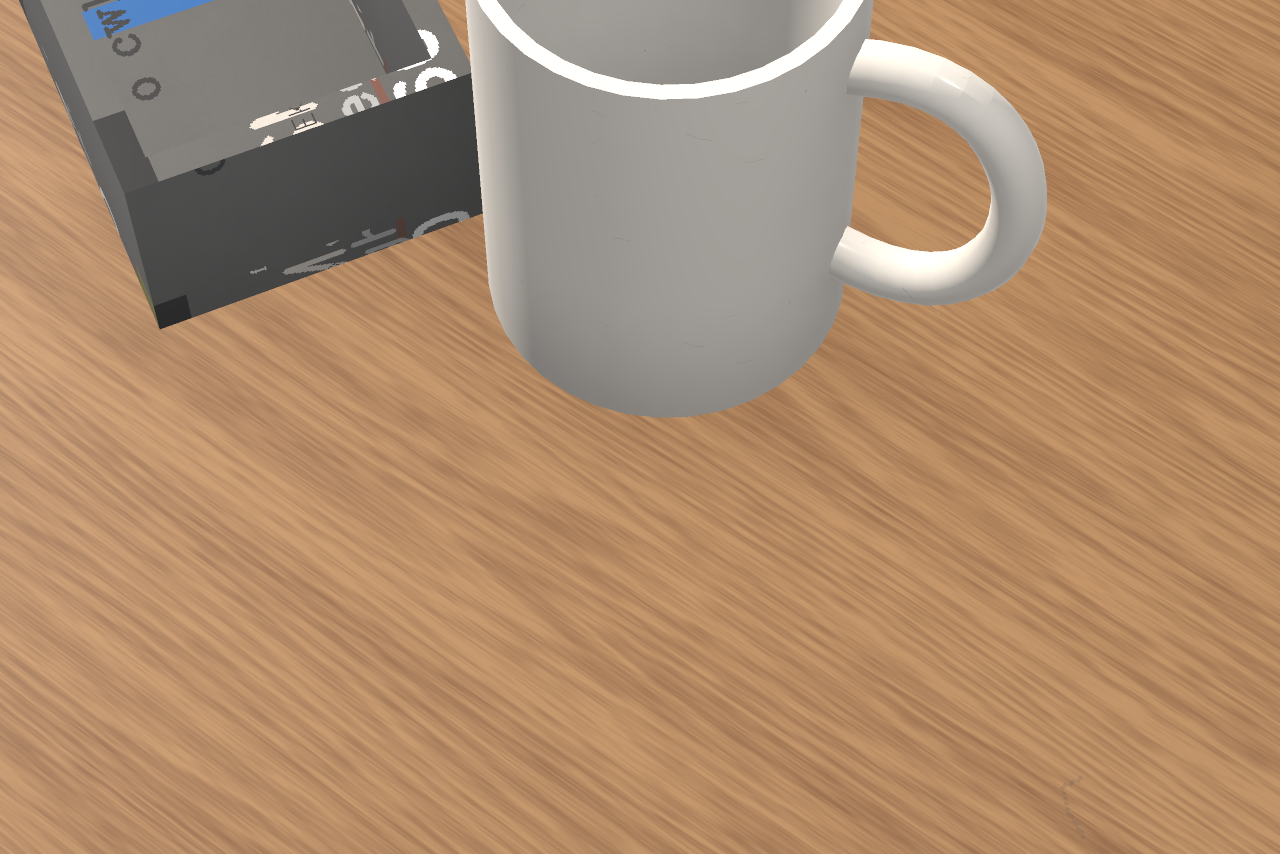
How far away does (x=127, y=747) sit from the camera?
20.57 inches

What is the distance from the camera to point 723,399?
55.6 cm

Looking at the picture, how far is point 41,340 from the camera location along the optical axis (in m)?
0.57

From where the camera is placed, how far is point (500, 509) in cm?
54.8

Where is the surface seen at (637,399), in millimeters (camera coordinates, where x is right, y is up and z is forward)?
(0, 5, 554)

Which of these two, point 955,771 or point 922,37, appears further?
point 922,37

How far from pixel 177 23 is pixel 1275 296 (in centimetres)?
23.1

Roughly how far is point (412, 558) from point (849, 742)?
0.09 m

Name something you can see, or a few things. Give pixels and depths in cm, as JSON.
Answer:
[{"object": "mug", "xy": [709, 188], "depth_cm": 49.6}]

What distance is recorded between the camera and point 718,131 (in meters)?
0.48

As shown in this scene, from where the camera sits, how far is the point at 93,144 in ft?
1.83

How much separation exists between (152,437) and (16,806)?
78mm

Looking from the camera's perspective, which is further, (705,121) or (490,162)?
(490,162)

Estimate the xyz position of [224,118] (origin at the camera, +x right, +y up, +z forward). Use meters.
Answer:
(-0.084, 0.063, 0.592)

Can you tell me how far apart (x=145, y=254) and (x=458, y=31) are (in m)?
0.10

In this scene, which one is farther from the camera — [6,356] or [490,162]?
[6,356]

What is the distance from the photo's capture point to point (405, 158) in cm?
55.8

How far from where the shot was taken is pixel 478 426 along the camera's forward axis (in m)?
0.56
